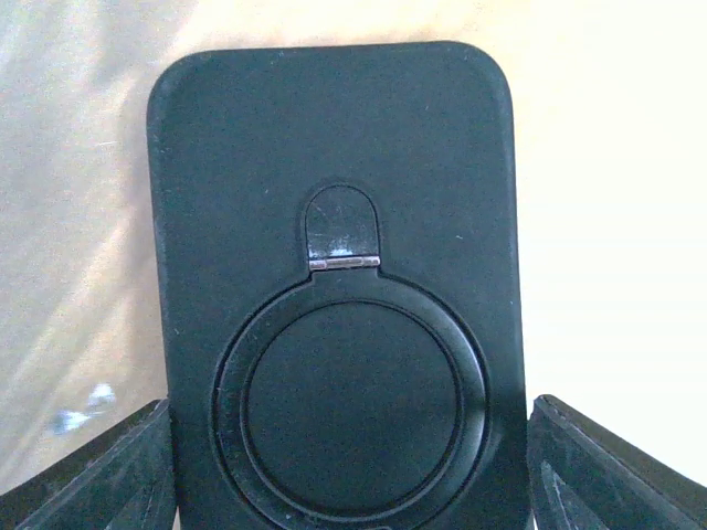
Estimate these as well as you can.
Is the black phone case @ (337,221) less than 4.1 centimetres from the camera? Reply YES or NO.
NO.
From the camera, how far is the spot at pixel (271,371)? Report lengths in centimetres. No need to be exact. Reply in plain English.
Along the camera's viewing axis, the spot at pixel (271,371) is 9 centimetres out.
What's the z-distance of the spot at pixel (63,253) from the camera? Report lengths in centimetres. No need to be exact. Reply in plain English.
The distance between the lens and the spot at pixel (63,253) is 10 centimetres.
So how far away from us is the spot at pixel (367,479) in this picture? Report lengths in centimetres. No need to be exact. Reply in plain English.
The z-distance from the camera to the spot at pixel (367,479) is 9 centimetres.
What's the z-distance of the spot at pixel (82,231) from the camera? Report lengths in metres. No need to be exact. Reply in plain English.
In this image, the depth of the spot at pixel (82,231) is roughly 0.10 metres.
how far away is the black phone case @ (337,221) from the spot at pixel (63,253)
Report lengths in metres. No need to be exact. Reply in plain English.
Straight-line distance, the spot at pixel (63,253) to the black phone case @ (337,221): 0.07 metres.
